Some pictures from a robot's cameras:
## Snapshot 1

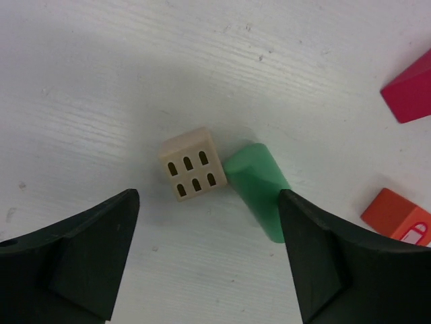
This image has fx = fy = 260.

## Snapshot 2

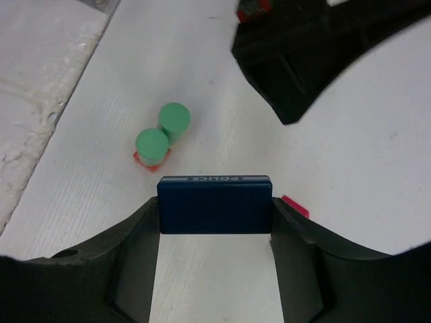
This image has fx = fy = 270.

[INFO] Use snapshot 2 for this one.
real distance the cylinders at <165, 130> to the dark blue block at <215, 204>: 0.132 m.
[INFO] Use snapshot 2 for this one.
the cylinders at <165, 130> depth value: 0.246 m.
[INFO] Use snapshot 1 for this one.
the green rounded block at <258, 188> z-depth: 0.148 m.
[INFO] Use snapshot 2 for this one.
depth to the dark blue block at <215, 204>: 0.134 m.
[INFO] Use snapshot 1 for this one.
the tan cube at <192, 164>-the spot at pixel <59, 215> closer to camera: The tan cube at <192, 164>.
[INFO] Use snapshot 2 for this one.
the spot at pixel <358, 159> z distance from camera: 0.410 m.
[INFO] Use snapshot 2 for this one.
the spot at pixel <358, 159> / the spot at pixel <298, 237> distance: 0.371 m.
